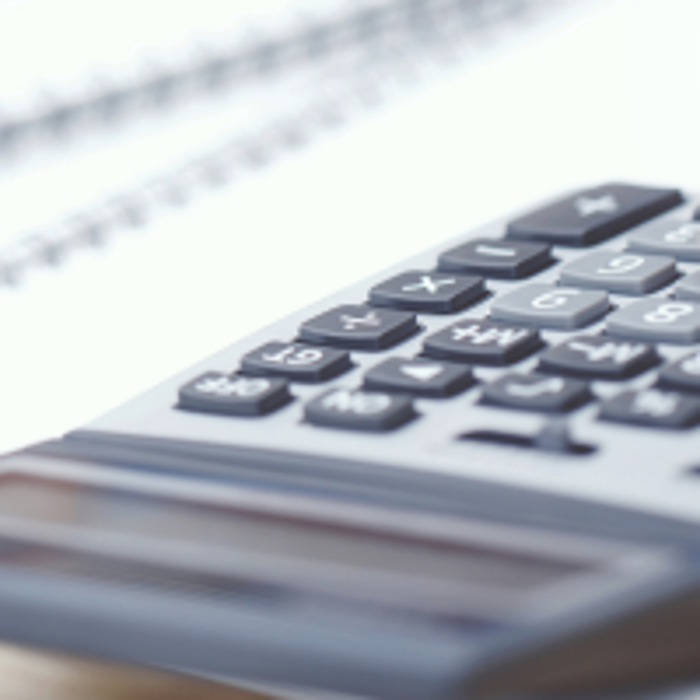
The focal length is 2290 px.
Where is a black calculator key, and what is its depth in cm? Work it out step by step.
Position in the image: (593, 215)
Endpoints: (505, 232), (684, 197)
Size in the image = √((684 - 505)² + (232 - 197)²) = 182 px
True size ≈ 2.8 cm
Depth = focal length · true size / size in the image = 2290 · 2.8 / 182 = 35.2 cm
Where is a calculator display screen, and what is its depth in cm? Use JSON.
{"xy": [257, 530], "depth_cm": 25.1}
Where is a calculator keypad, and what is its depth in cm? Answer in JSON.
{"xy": [652, 369], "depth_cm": 27.9}
